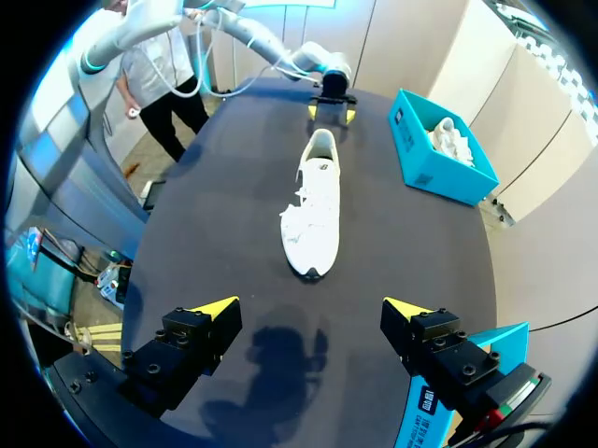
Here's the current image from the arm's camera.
Tell which is farther away: the spot at pixel [321, 243] or the spot at pixel [410, 206]. -> the spot at pixel [410, 206]
What's the depth to the shoe seen at [314, 210]? Roughly is fine. -> about 0.33 meters
What's the distance from my viewpoint to the spot at pixel [231, 385]? Roughly is fine. -> about 0.25 meters
Estimate how far from the lens the spot at pixel [309, 184] is. Roughly is fine. -> about 0.34 meters
what depth is the spot at pixel [272, 178] at
Roughly is fine. -> about 0.45 meters
camera to the spot at pixel [281, 190] distance pls
Roughly is fine. -> about 0.43 meters
How far off is the spot at pixel [315, 100] from whoever took this picture? Roughly is fine. -> about 0.48 meters
Work out how far the spot at pixel [309, 184] is from the shoe seen at [314, 210]. Roughly is fine. -> about 0.05 meters
